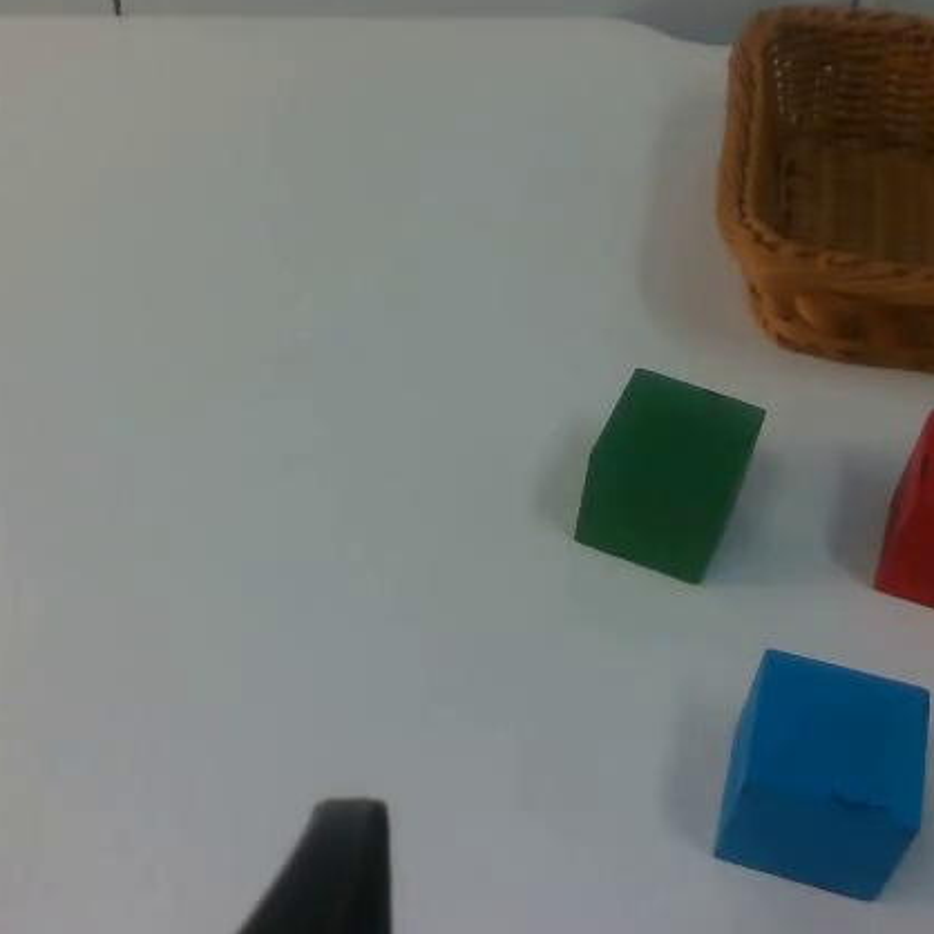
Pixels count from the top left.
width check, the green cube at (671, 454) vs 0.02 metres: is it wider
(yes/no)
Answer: Yes
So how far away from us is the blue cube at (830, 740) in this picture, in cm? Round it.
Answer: 40 centimetres
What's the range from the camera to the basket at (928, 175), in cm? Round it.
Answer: 65 centimetres
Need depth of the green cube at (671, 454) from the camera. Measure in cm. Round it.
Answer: 47 centimetres
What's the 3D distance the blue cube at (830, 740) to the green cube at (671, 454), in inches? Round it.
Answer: 5 inches
